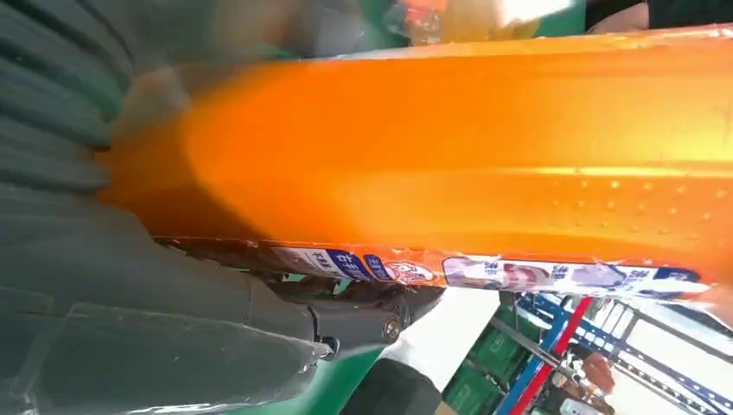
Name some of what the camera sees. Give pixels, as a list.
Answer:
- held bottle (450,173)

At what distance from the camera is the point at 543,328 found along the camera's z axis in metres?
1.879
